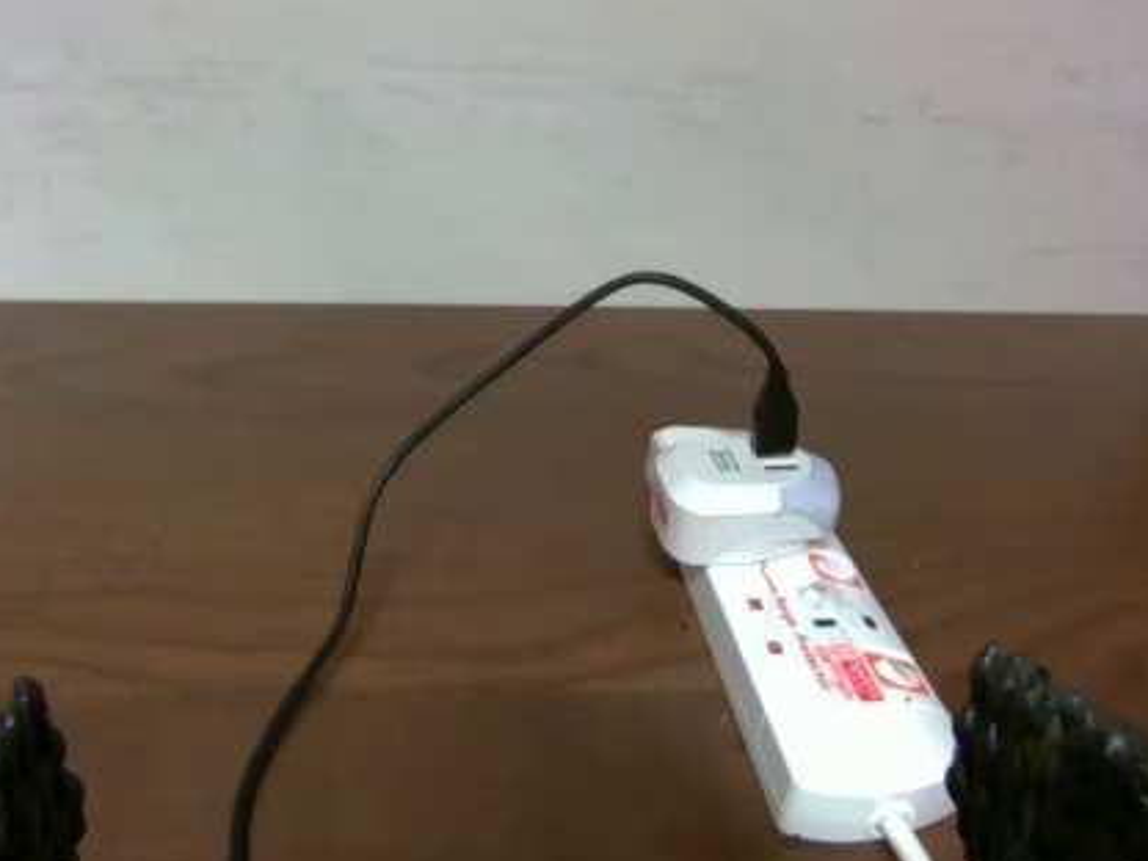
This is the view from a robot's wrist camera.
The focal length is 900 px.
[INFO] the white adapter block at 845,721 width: 6.5 centimetres.
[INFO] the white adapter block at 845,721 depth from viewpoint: 28.2 centimetres.
